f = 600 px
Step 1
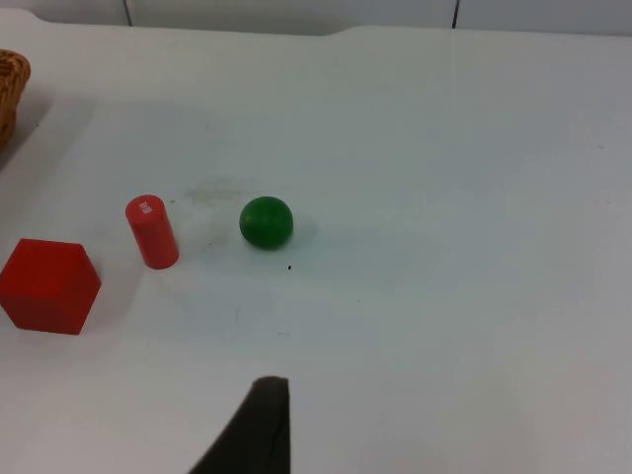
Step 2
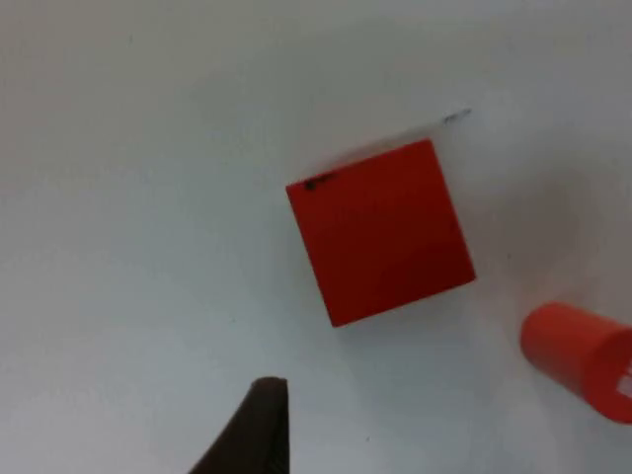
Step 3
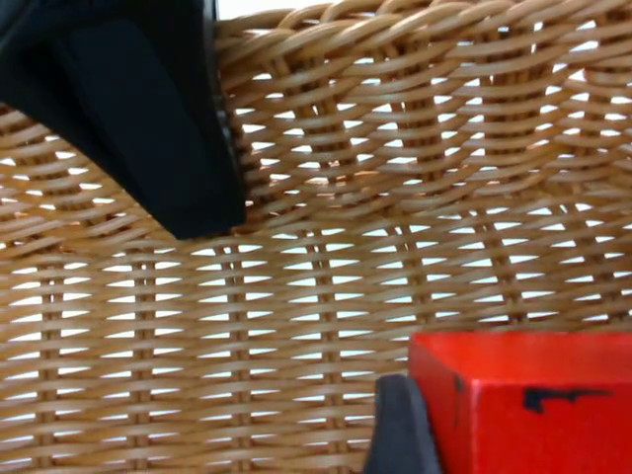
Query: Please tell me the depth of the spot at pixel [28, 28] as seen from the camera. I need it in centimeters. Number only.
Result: 10.8
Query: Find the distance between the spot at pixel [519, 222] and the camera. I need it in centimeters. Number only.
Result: 17.4
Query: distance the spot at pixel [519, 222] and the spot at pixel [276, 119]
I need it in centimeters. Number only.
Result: 7.6
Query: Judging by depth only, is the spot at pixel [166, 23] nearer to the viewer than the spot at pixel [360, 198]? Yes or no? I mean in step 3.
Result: Yes.
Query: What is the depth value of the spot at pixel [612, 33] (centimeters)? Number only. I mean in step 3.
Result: 13.7
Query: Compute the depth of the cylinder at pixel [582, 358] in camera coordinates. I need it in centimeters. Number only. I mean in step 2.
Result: 18.7
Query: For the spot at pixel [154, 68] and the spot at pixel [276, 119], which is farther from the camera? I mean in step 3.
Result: spot at pixel [276, 119]
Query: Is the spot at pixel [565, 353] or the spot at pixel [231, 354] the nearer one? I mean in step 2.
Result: spot at pixel [565, 353]
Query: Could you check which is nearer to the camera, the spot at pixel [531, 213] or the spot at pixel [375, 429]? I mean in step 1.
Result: spot at pixel [375, 429]
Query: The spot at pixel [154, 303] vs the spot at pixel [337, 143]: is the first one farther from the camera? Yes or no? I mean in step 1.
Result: No.
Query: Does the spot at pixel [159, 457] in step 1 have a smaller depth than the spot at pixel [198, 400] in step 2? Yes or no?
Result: No.
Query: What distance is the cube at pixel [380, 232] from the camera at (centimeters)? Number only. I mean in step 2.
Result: 19.3
